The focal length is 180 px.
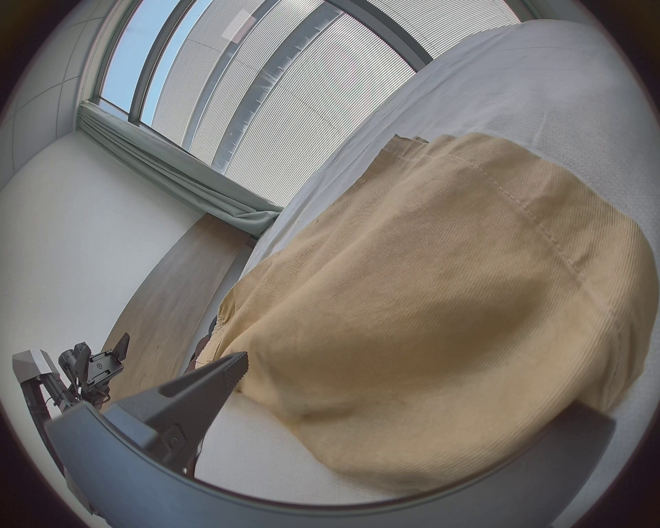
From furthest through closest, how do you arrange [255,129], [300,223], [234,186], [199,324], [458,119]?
[234,186], [255,129], [199,324], [300,223], [458,119]

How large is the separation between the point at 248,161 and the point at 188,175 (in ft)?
1.448

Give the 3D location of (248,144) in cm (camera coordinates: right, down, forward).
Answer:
(-51.5, -76.4, 94.2)

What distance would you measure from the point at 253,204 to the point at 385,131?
1.082 meters

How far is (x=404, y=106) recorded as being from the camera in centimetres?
29.4

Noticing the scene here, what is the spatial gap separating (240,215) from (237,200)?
109 mm

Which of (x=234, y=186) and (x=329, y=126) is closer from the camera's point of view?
(x=329, y=126)

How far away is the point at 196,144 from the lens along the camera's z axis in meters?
0.906

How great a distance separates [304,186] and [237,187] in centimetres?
50.0

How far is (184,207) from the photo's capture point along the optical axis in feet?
3.570

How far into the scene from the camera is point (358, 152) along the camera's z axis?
356 millimetres

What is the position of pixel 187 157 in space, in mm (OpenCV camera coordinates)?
(-945, -710, 881)

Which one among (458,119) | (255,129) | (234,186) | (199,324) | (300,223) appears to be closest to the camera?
(458,119)

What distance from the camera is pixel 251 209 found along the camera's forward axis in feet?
3.772

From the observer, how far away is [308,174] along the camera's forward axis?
1089 millimetres

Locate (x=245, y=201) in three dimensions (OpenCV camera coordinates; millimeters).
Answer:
(-575, -433, 1124)

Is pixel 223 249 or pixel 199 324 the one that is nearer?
pixel 199 324

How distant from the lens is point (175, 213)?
1.014m

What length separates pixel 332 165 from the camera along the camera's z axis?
0.546m

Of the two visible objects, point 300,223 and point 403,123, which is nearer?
point 403,123

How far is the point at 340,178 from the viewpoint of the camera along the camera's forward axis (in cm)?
33.9

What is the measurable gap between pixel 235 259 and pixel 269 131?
33.82 inches

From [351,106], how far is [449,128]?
103.5 cm
